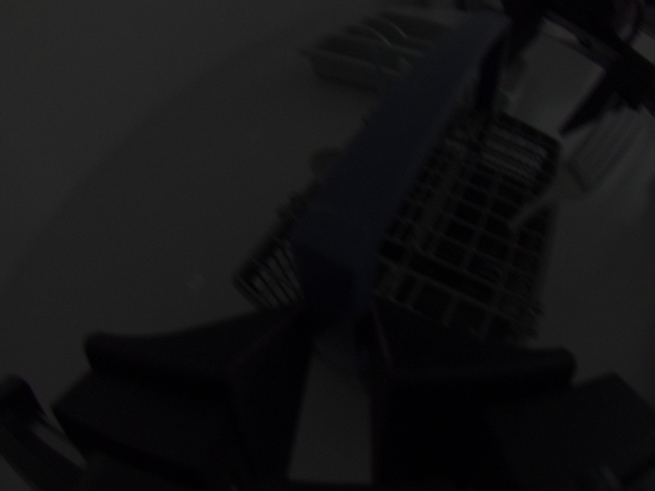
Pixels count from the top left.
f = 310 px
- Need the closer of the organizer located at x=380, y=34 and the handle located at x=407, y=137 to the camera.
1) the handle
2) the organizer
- 1
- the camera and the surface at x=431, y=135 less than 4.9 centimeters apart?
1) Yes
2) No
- 2
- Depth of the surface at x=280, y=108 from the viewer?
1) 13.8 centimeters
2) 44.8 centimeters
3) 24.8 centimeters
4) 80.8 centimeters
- 2
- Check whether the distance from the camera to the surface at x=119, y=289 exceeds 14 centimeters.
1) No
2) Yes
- 2
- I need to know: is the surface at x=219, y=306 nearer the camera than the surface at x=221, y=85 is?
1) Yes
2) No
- 1
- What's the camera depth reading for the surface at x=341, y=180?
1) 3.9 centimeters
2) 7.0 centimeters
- 2
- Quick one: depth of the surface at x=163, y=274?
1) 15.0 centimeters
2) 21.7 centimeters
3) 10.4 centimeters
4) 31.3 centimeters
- 4
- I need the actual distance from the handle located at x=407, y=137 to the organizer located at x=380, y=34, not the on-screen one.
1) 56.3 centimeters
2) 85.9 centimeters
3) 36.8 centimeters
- 1
